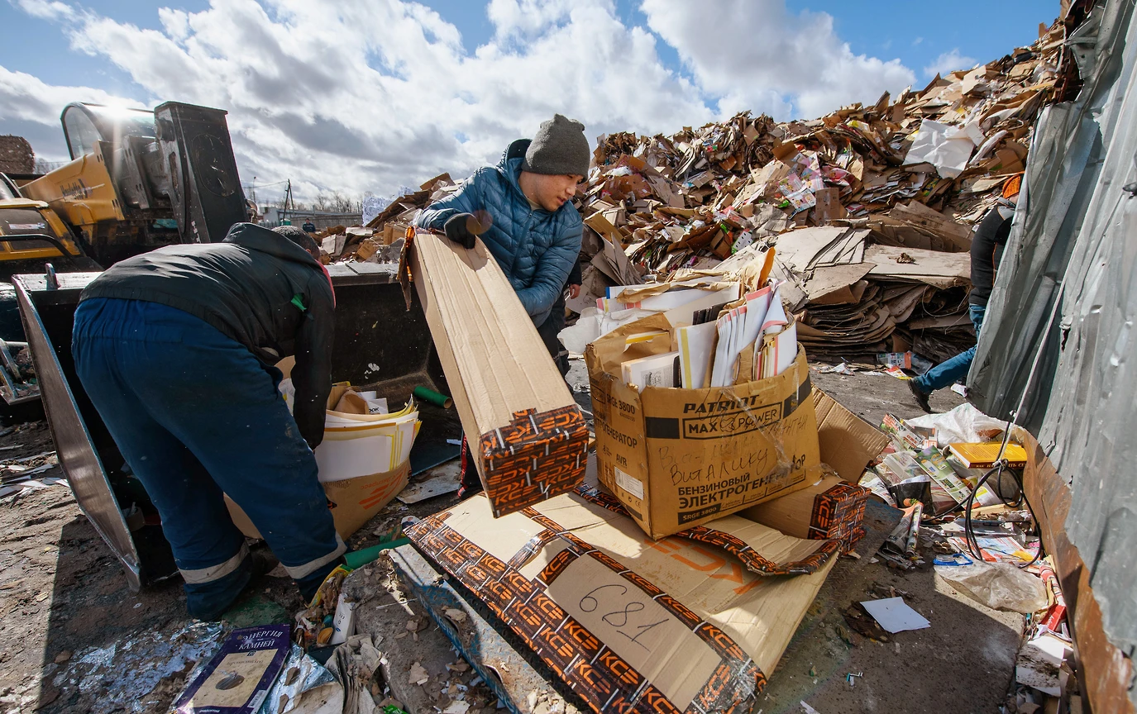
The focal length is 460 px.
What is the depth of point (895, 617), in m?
1.564
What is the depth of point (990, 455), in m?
2.291
